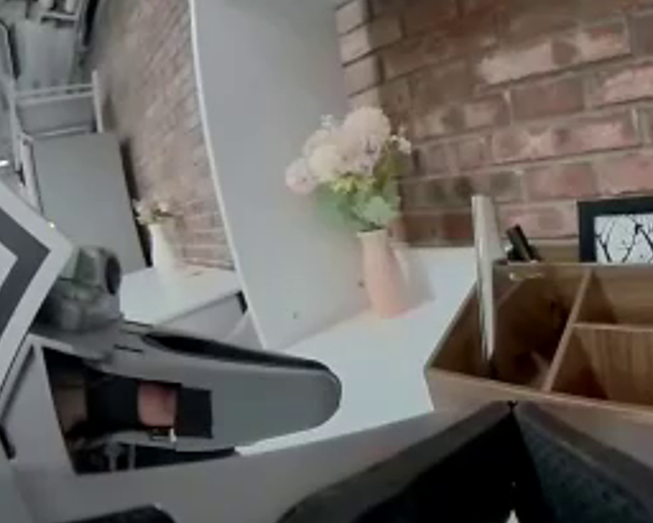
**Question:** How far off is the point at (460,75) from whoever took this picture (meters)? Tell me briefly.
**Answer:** The point at (460,75) is at a depth of 0.53 meters.

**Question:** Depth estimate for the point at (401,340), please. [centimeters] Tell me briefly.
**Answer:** In camera coordinates, the point at (401,340) has a depth of 51 centimeters.

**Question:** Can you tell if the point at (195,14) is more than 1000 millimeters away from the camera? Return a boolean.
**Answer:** false

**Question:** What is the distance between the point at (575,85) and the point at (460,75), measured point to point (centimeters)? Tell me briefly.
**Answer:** The distance separating the point at (575,85) and the point at (460,75) is roughly 19 centimeters.

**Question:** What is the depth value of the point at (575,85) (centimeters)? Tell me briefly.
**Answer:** The distance between the lens and the point at (575,85) is 39 centimeters.

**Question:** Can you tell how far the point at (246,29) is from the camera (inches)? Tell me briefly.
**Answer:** The point at (246,29) lies at roughly 21 inches from the camera.

